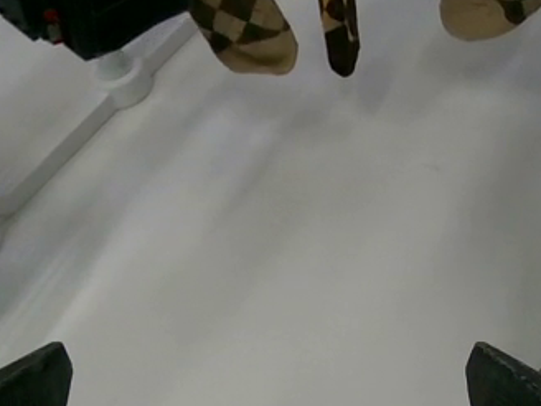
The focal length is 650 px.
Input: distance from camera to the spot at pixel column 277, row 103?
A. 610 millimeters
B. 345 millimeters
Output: A. 610 millimeters
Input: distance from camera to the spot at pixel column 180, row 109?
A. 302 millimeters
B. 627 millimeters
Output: B. 627 millimeters
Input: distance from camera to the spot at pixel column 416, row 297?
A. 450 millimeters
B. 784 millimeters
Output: A. 450 millimeters
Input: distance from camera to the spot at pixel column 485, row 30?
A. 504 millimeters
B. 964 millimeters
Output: A. 504 millimeters
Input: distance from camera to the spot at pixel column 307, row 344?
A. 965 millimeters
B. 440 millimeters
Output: B. 440 millimeters
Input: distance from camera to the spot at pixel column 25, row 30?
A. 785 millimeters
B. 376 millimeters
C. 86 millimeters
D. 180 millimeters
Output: B. 376 millimeters
